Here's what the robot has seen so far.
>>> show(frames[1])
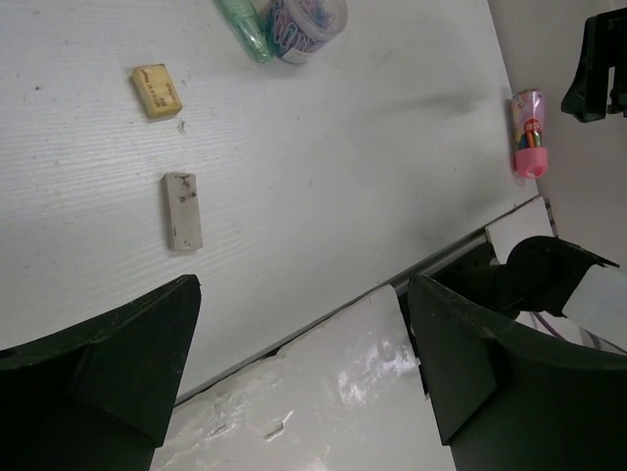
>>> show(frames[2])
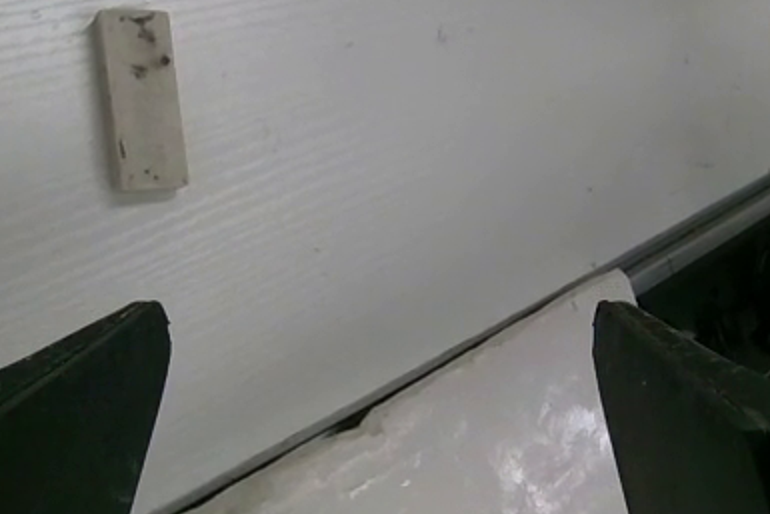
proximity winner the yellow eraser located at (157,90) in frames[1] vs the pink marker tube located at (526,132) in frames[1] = the yellow eraser
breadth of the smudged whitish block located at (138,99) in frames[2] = 2.1 centimeters
